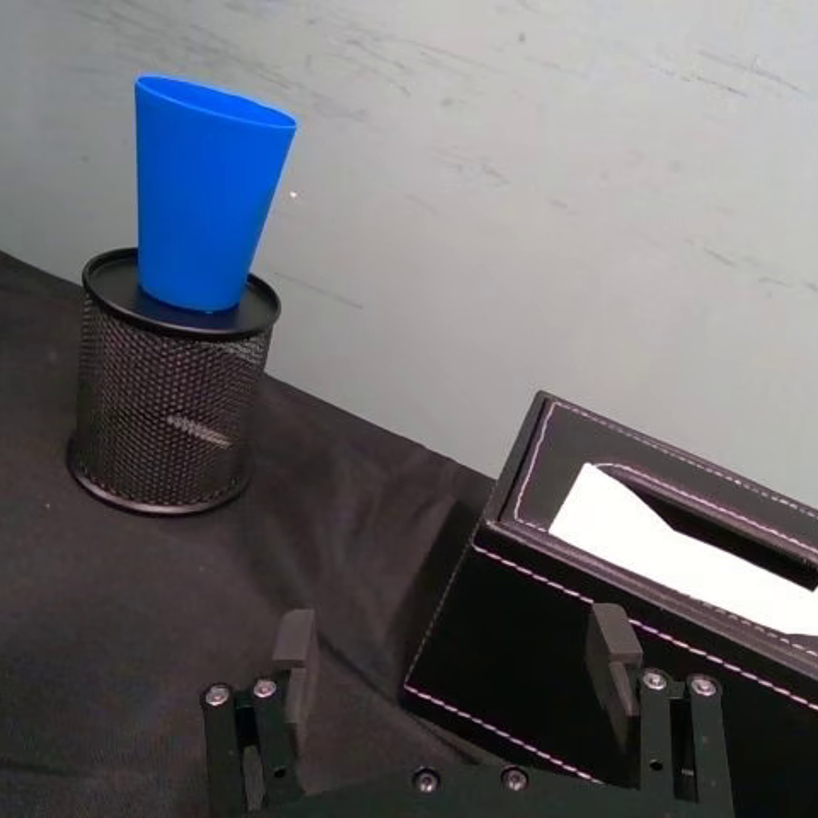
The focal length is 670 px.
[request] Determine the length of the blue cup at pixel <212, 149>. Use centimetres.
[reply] 9.4 cm, roughly.
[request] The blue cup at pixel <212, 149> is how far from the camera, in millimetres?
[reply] Around 243 mm.
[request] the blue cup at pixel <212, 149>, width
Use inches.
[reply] The blue cup at pixel <212, 149>: about 2.0 in.
